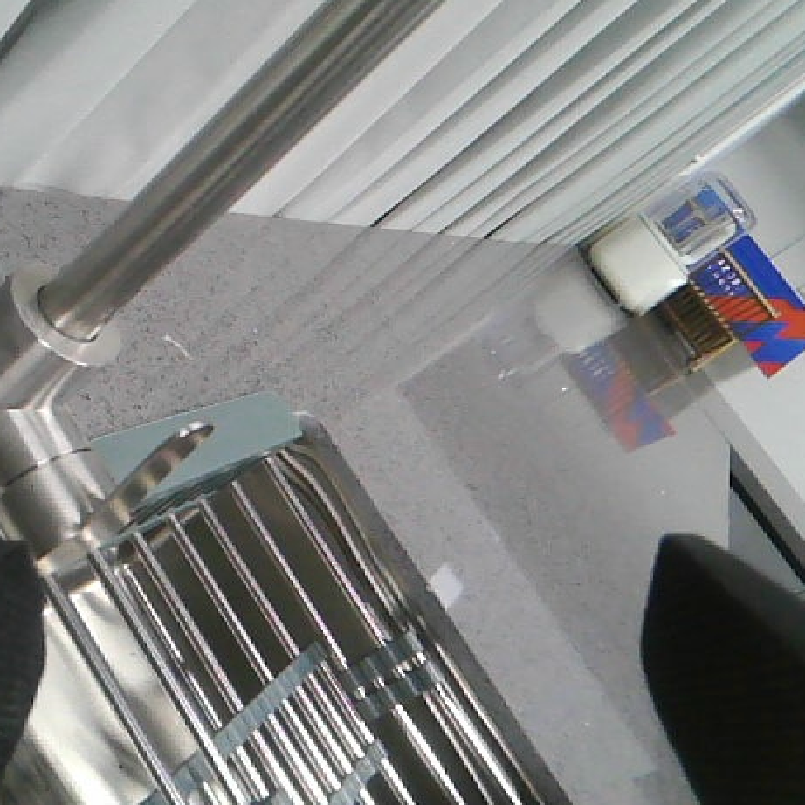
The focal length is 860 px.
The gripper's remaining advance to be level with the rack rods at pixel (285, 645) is 28.0 centimetres.
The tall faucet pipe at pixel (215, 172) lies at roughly 26.0 centimetres from the camera.
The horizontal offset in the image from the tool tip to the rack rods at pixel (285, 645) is 2.8 centimetres to the left.
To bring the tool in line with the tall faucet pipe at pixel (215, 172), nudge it left.
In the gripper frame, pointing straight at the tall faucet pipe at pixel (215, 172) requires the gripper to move up.
